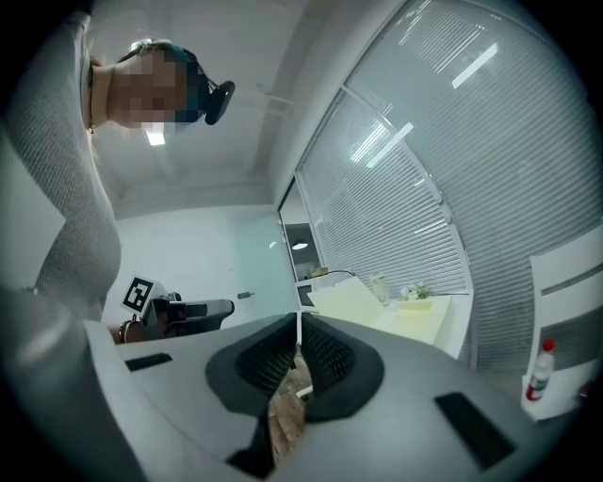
Compute the depth of the surface at 306,237 in camera coordinates. I need it in inches.
Answer:
93.3
distance from the surface at 243,203 to the surface at 379,261? I need it in inches.
Answer:
89.3
Work out how far the surface at 395,261 is from the camera's viewpoint. I need it in inches.
Answer:
29.7
Find the distance between the surface at 315,119 and the camera. I need it in inches.
Answer:
46.2
